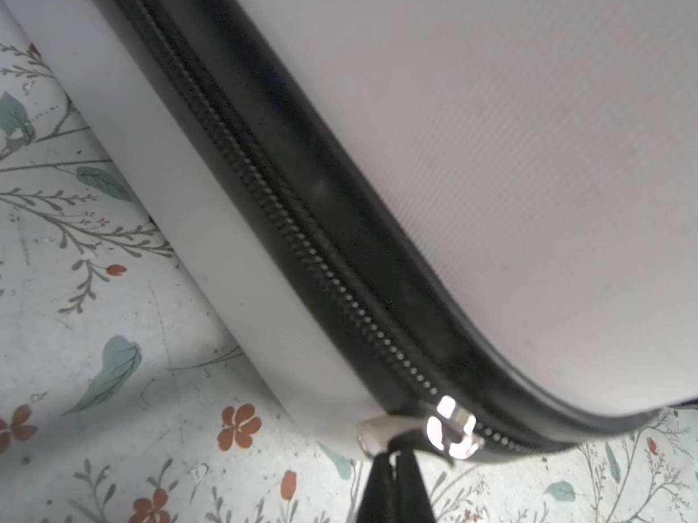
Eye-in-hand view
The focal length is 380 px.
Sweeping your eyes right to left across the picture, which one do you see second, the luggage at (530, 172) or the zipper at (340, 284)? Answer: The zipper.
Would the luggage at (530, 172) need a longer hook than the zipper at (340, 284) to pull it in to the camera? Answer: No.
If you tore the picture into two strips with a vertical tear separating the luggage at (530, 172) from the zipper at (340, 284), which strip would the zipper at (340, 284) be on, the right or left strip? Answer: Left.
